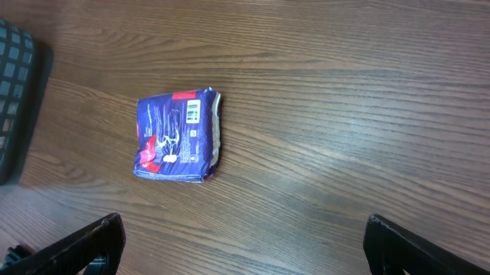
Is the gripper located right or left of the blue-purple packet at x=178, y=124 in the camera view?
right
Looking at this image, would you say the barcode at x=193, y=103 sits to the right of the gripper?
no
